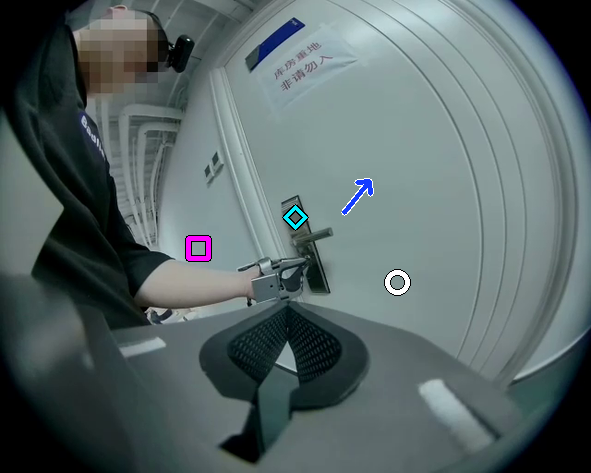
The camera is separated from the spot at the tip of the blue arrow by 30 cm.
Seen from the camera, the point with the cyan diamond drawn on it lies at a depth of 43 cm.
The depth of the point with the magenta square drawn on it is 101 cm.
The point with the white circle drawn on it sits 32 cm from the camera.
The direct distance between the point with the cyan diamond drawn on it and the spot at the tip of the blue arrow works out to 24 cm.
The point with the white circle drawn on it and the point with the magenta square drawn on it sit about 128 cm from each other.
